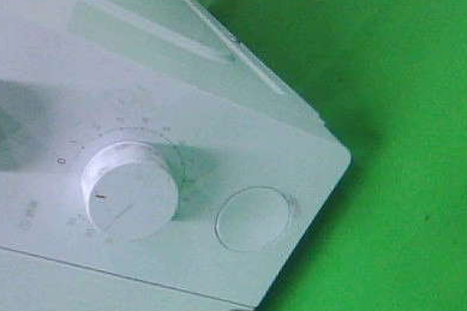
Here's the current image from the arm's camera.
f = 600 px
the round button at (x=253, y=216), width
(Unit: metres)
The real width of the round button at (x=253, y=216) is roughly 0.034 m.
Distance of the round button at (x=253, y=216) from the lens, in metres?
The camera is separated from the round button at (x=253, y=216) by 0.263 m.
